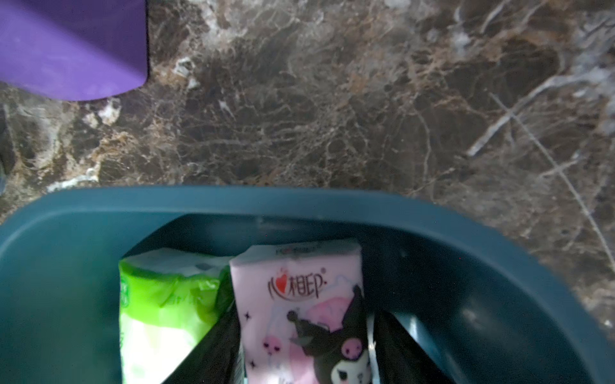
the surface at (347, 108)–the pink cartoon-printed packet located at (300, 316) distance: 0.09 meters
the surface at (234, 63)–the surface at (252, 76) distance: 0.01 meters
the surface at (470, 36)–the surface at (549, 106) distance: 0.04 meters
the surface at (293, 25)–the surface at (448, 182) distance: 0.10 meters
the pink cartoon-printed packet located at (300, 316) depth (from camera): 0.07 meters
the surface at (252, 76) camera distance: 0.11 meters
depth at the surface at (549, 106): 0.09 meters
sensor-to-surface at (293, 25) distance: 0.10 meters
